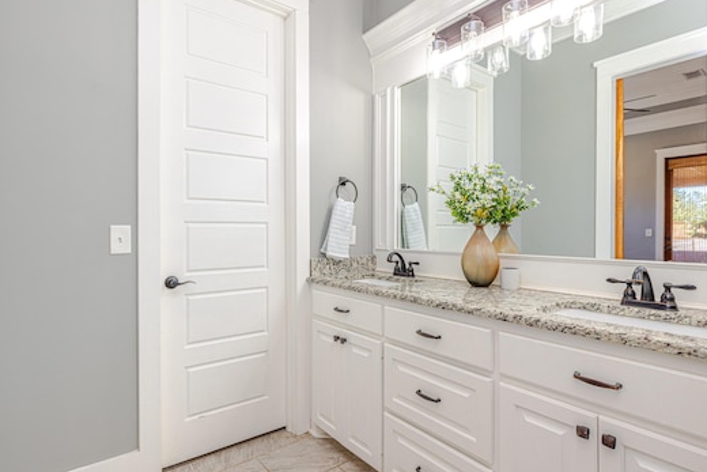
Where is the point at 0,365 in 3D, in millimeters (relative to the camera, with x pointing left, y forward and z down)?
(1297, 1311, 475)

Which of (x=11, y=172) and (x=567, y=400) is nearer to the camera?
(x=567, y=400)

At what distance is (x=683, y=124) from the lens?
146cm

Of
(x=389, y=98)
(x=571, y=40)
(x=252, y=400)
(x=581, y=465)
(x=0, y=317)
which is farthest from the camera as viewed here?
(x=389, y=98)

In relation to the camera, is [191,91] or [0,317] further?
[191,91]

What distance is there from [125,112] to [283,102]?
2.94 ft

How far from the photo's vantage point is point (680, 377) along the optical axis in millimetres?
944

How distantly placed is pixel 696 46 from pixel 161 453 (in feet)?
8.64

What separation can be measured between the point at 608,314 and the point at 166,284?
6.11 feet

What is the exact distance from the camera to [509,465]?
124 centimetres

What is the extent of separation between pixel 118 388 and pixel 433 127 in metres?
2.09

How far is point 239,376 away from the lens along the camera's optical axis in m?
2.07

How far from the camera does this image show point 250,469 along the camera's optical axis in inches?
71.5

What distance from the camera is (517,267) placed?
1880 millimetres

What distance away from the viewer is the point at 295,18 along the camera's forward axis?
2.26 metres

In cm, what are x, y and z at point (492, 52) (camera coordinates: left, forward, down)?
(-68, 201, -90)

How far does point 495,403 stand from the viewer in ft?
4.23

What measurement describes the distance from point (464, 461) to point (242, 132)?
1836 millimetres

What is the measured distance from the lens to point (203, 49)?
6.50 feet

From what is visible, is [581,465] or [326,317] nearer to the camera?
[581,465]

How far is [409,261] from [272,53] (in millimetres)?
1455

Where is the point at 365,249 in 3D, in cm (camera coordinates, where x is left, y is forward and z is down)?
(-7, 258, 9)

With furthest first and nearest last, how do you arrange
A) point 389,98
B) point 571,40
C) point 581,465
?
point 389,98 → point 571,40 → point 581,465
